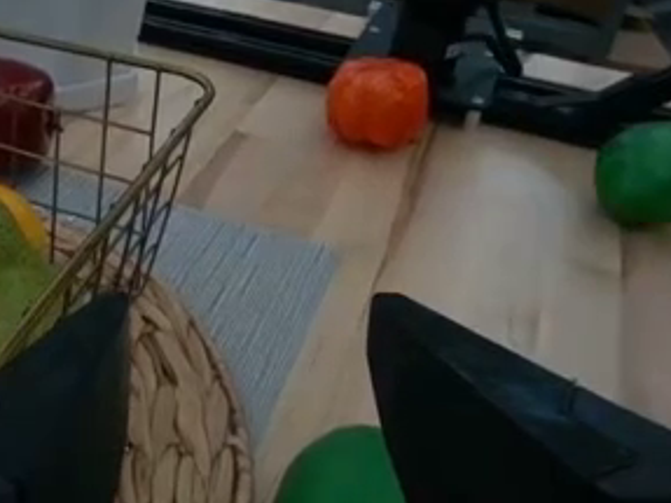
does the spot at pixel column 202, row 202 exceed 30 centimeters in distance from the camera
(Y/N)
Y
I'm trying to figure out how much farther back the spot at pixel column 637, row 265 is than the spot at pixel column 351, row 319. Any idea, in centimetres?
~9.6 centimeters
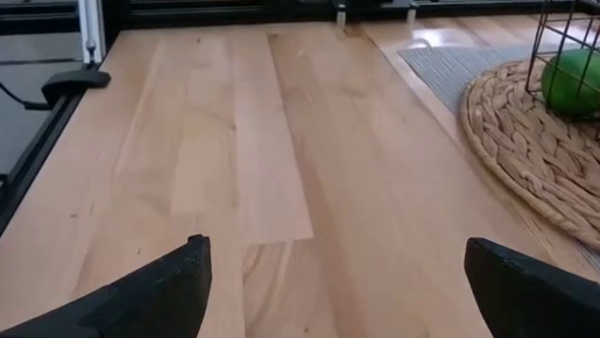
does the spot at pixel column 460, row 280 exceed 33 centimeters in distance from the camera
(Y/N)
N
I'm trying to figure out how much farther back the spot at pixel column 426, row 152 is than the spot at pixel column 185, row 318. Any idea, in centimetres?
~22.3 centimeters
